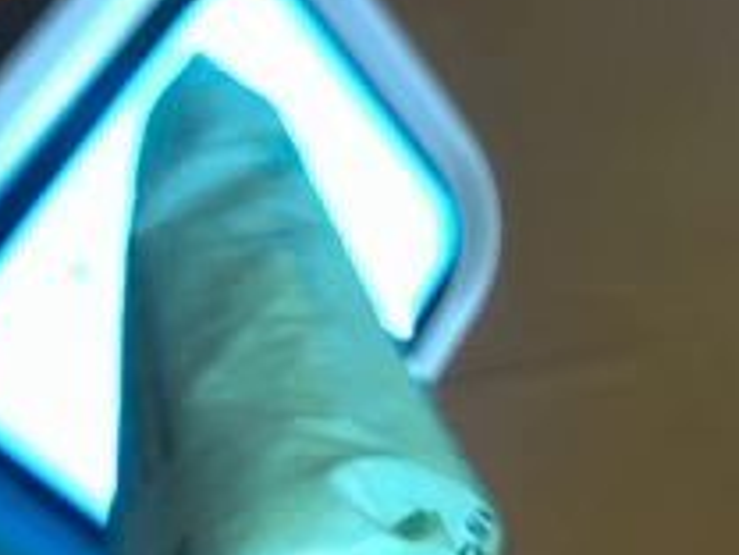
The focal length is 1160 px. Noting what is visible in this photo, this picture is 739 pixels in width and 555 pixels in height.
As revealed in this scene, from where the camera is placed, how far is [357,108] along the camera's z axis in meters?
0.179

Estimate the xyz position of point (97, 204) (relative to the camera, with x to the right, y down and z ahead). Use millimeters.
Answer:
(-36, -10, 150)

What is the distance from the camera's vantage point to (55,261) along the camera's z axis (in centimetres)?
14.7

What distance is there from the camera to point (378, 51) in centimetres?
18.2

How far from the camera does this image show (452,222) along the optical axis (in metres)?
0.193

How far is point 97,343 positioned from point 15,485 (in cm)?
2.1

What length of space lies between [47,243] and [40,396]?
20mm

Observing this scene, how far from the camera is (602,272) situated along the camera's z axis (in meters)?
0.288

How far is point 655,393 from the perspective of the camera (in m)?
0.300

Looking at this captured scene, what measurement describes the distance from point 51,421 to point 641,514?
0.218 meters

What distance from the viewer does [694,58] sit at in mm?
250

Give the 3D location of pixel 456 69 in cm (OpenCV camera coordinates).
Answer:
(2.0, -4.8, 27.5)

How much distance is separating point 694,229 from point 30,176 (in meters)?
0.172

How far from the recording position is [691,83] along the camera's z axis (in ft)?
0.831

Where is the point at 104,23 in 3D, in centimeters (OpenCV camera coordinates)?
(-3.5, -3.3, 15.1)

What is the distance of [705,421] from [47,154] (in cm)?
20.5

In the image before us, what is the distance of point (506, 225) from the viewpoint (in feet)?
0.956
